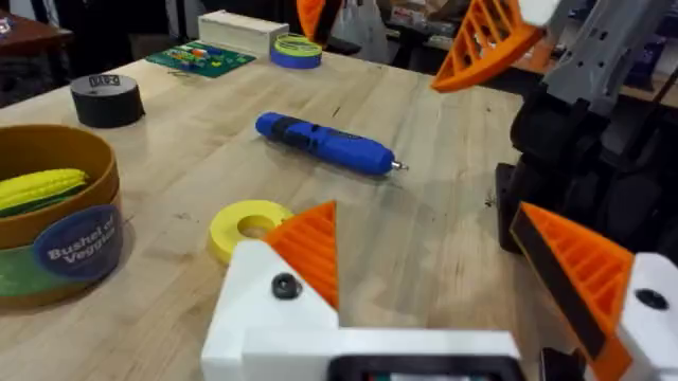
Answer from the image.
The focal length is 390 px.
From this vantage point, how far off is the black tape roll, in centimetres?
52.4 cm

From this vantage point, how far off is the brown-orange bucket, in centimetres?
27.1 cm

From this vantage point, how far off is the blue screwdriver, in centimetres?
51.7 cm

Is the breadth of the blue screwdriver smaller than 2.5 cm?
no

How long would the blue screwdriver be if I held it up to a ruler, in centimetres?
22.1 cm

